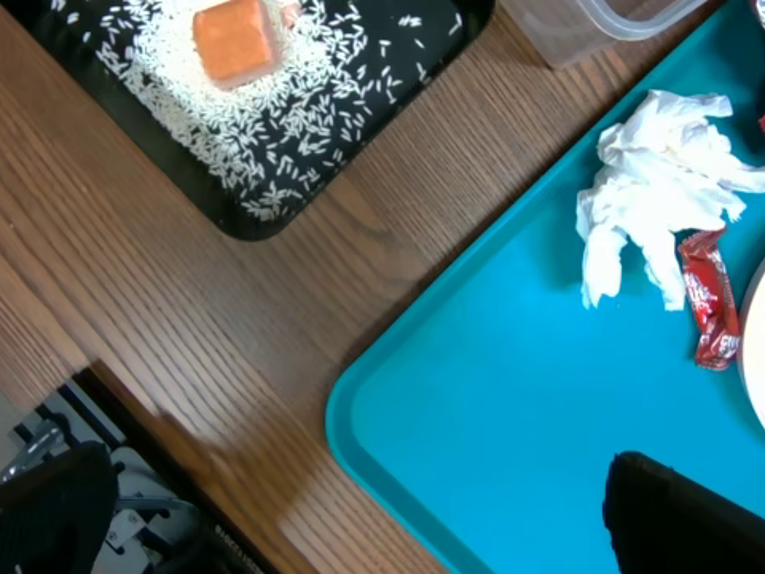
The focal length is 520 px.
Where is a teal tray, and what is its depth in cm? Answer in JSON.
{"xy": [510, 385], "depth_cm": 31.7}
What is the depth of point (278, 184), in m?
0.305
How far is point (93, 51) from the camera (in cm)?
29.8
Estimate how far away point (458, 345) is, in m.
0.315
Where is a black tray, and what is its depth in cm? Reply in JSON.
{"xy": [61, 37], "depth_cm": 29.8}
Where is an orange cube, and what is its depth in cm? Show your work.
Position in the image: (235, 34)
Opposite edges: (199, 54), (273, 30)
Apparent size = sqrt((273 - 199)^2 + (54 - 30)^2) = 78 px
True size ≈ 4.1 cm
Depth = focal length * true size / apparent size = 520 * 4.1 / 78 = 27.3 cm
